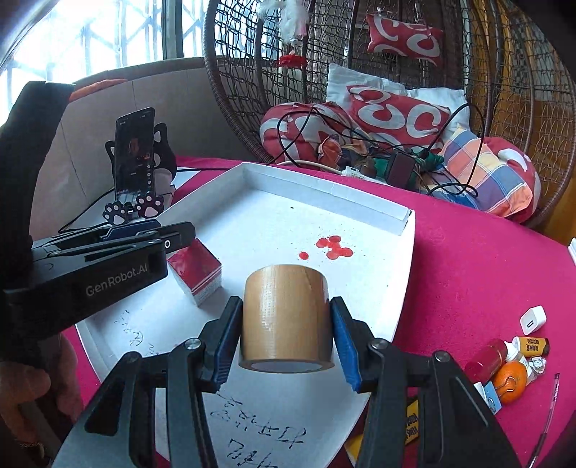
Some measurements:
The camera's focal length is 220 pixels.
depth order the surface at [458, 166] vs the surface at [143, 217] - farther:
The surface at [458, 166]
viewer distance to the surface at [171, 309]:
18cm
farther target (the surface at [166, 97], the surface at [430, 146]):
The surface at [430, 146]
